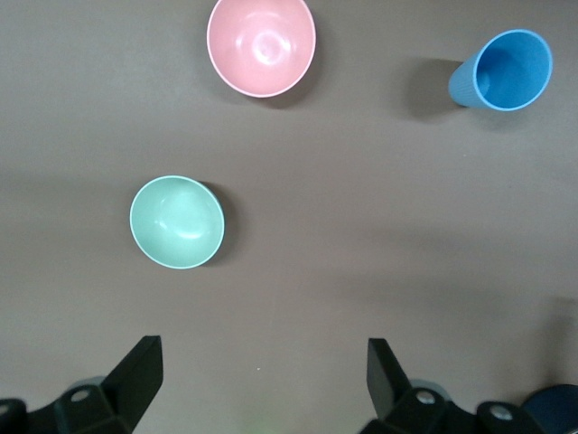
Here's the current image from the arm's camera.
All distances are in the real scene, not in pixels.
The straight-line distance between the spot at pixel (41, 315) and the spot at pixel (84, 247) is 6.0 inches.
The camera is separated from the spot at pixel (210, 207) by 20.7 inches.
Measured from the camera, the spot at pixel (100, 24) is 19.1 inches away.
Seen from the camera, the spot at pixel (554, 112) lies at a depth of 19.0 inches.
The camera's distance to the spot at pixel (309, 358) comes out to 22.9 inches.
Taking depth into account, the spot at pixel (554, 112) and the spot at pixel (100, 24) are 25.5 inches apart.
